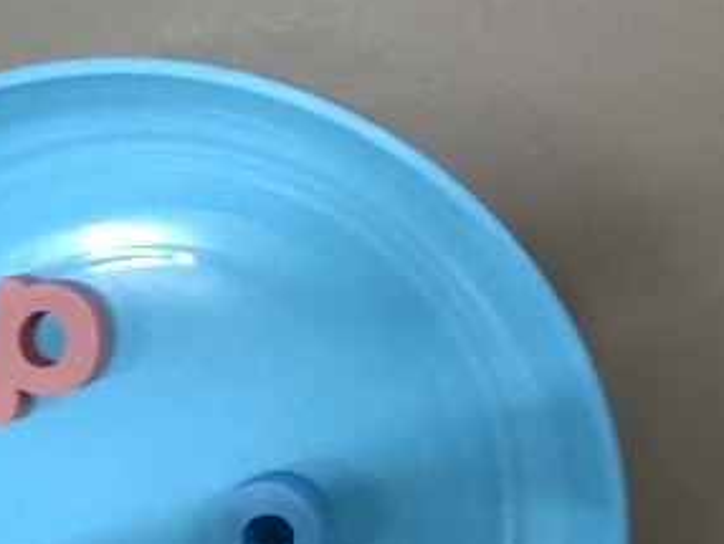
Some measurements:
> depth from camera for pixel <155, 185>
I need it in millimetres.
I'd estimate 200 millimetres.
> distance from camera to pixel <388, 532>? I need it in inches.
It's roughly 8.3 inches from the lens.
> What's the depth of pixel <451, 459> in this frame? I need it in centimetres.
Its depth is about 20.8 centimetres.
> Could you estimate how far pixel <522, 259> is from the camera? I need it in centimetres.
18.7 centimetres.
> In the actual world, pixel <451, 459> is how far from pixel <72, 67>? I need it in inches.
approx 4.3 inches
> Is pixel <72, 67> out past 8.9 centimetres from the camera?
yep
